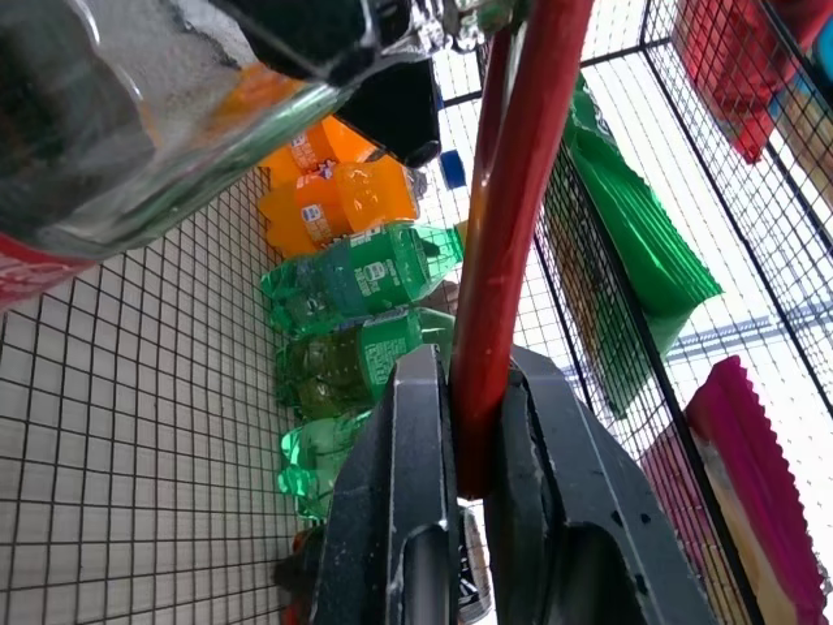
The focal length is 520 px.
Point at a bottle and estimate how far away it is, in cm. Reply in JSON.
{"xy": [385, 267], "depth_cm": 36.5}
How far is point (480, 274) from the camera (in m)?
0.066
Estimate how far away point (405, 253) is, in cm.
36.9
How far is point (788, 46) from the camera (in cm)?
27.2
